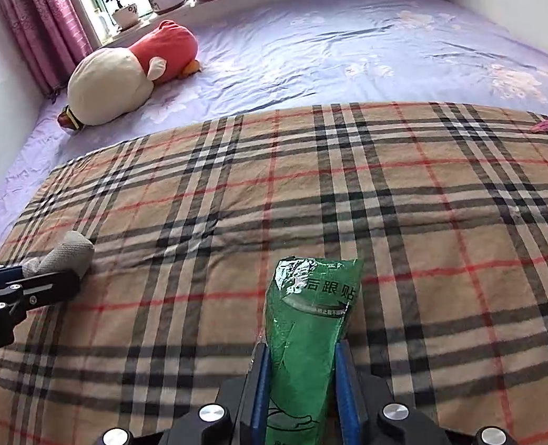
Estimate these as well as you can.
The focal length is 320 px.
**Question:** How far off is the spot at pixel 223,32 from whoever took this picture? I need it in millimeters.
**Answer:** 1262

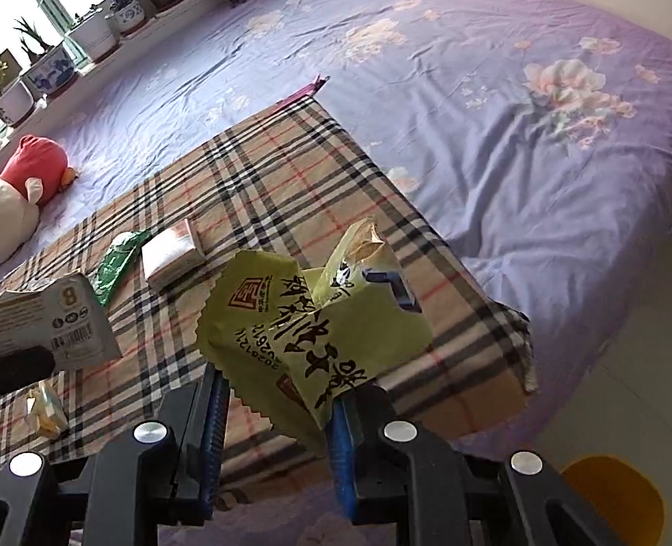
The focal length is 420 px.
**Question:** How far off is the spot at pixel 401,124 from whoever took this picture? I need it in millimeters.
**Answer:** 771

